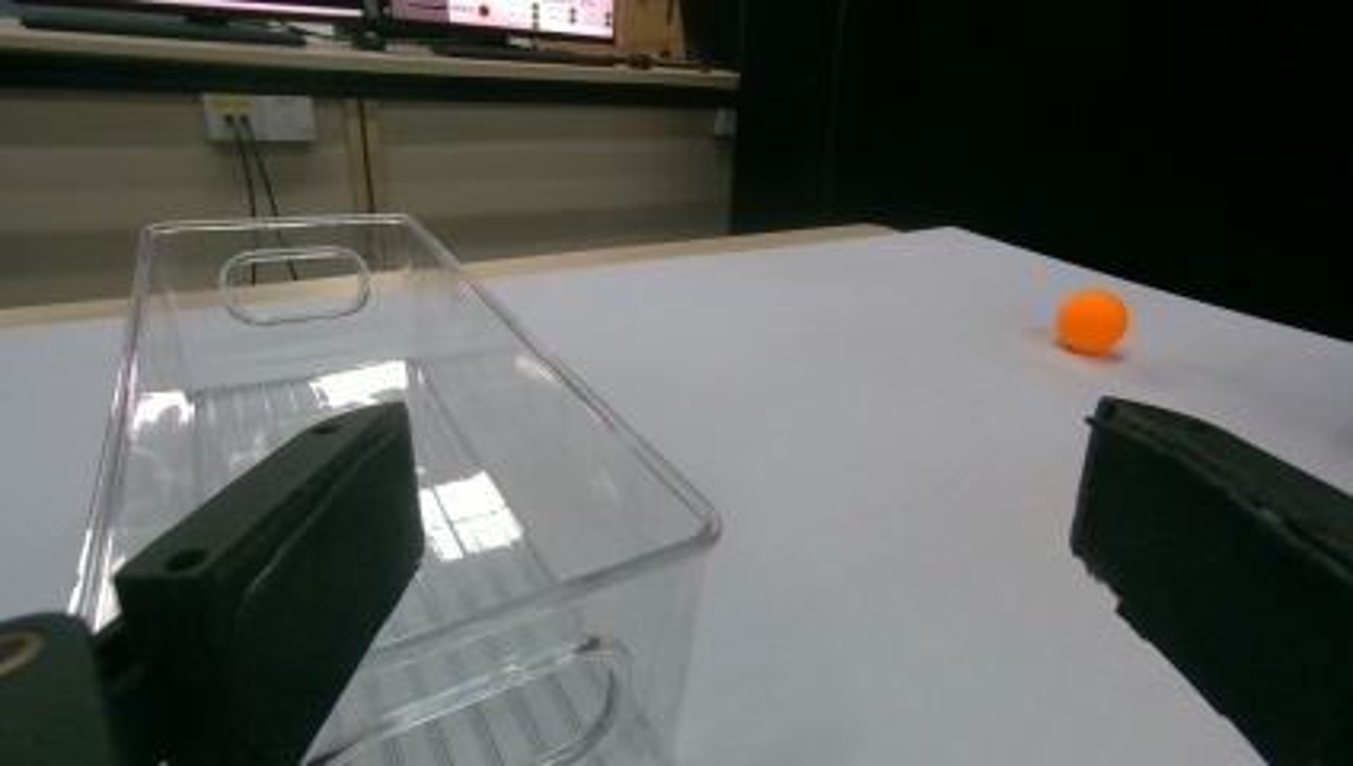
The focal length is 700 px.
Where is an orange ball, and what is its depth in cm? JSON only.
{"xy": [1092, 314], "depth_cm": 42.0}
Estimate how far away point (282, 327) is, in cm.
31.1
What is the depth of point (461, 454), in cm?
27.8
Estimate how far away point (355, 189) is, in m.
1.415
